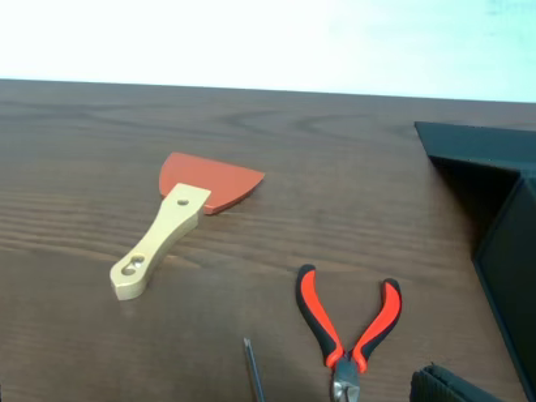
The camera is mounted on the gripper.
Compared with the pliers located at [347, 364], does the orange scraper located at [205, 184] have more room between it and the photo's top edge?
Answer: no
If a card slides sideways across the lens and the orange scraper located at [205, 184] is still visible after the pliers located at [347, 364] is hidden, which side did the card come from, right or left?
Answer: right
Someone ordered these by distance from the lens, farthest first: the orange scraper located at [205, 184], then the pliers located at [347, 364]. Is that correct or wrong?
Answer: correct
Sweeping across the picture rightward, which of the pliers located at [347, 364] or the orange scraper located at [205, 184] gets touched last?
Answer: the pliers
